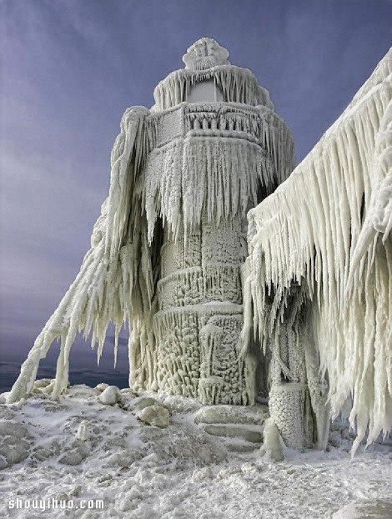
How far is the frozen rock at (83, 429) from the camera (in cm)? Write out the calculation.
Endpoints: (86, 420), (80, 440)
Physical size ≈ 33.5 cm
Size in the image = √((86 − 80)² + (440 − 420)²) = 21 px
Focal length ≈ 430 px
Depth = focal length × physical size ÷ size in the image = 430 × 33.5 ÷ 21 = 686.0 cm
